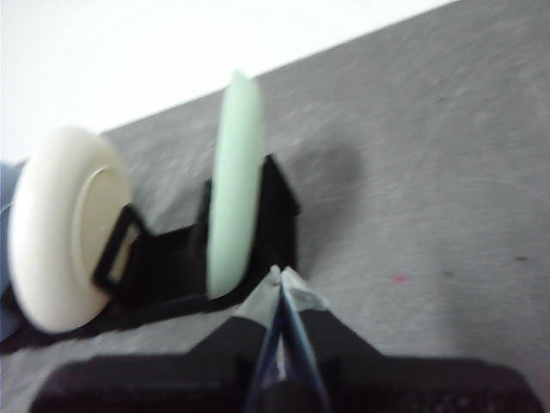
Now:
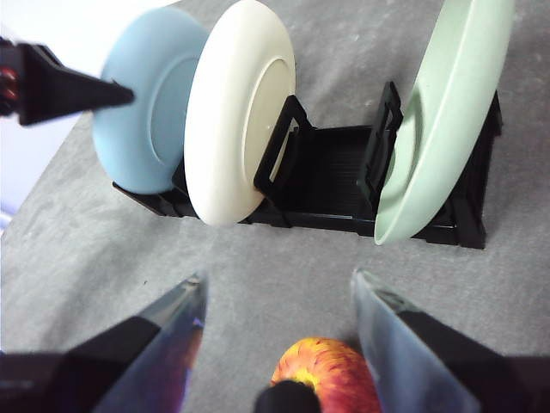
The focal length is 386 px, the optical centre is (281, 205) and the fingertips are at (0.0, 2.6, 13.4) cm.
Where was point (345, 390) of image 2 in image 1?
out of view
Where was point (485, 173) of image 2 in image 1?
[293, 238]
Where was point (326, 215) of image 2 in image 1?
[171, 301]
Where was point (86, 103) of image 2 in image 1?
out of view
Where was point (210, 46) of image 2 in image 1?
[31, 162]
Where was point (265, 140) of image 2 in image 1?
[100, 242]
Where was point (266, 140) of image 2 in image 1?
[103, 242]
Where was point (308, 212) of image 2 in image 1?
[153, 304]
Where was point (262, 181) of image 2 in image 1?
[102, 277]
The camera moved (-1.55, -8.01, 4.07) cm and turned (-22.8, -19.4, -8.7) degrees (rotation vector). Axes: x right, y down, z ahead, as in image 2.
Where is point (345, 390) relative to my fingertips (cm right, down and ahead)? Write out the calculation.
Match in image 1: out of view, so can't triangulate
Depth ≈ 23.4 cm
Right of the camera = (x - centre x) × depth / focal length = (345 - 281) × 23.4 / 386 = 3.9 cm
Down from the camera = (y - centre y) × depth / focal length = (390 - 205) × 23.4 / 386 = 11.2 cm
Offset = (right, down, depth) - fingertips = (3.9, 11.2, 23.4) - (0.0, 2.6, 13.4) = (3.9, 8.6, 10.0) cm
Is that point where the fingertips would close? no
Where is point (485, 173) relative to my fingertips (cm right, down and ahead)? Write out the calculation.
Match in image 1: (293, 238)
Lens distortion: small
Corrected for the turn = (293, 238) rotated by (22.8, 19.4, 8.7) degrees = (443, 89)
Shift in y = 89 - 173 = -84 px
Pixels from centre = 89 - 205 = -116 px
Depth = (focal length × move down - pixels from centre × move ahead) / shift = (386 × (-8.01) - (-116) × 4.07) / (-84) = (-3091.86 - (-472.12)) / (-84) = -2619.74 / (-84) = 31.2 cm
Right of the camera ≈ 16.3 cm
Down from the camera ≈ -2.6 cm
Offset = (right, down, depth) - fingertips = (16.3, -2.6, 31.2) - (0.0, 2.6, 13.4) = (16.3, -5.2, 17.8) cm
Is that point where the fingertips would close? no
